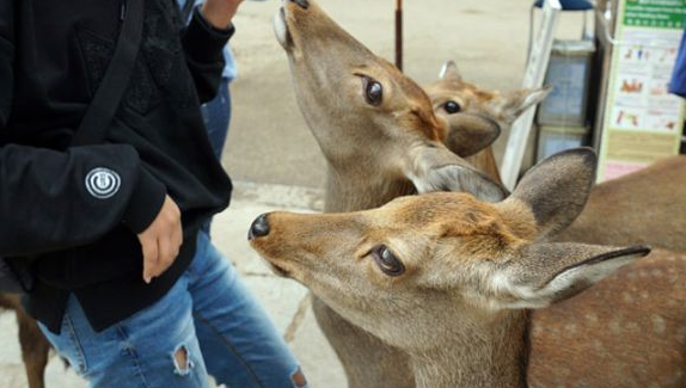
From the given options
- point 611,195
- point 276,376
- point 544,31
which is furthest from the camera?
point 544,31

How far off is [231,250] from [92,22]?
335 cm

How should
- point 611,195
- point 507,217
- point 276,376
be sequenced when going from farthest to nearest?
point 611,195 → point 276,376 → point 507,217

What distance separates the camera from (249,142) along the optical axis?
669 cm

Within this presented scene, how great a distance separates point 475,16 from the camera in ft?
38.6

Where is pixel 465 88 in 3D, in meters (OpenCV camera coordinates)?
(0.63, -0.54, 3.92)

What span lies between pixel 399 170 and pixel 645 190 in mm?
1649

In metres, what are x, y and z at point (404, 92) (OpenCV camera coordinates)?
(0.21, -0.35, 2.60)

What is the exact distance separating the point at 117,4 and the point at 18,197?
471 mm

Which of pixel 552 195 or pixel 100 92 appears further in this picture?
pixel 552 195

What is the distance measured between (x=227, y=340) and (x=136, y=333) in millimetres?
515

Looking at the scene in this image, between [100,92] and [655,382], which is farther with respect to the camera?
[655,382]

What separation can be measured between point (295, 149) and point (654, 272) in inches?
168

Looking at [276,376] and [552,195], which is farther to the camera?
[276,376]

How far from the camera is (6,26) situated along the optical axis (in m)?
1.38

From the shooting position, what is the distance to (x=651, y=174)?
3.68 meters

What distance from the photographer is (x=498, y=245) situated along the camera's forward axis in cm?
174

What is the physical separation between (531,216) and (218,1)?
3.13ft

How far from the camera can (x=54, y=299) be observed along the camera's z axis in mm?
1674

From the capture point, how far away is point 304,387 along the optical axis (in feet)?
8.05

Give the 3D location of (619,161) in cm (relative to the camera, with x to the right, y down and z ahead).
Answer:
(187, -22, 509)

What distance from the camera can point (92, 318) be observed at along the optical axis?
167 centimetres

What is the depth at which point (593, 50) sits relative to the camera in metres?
5.56
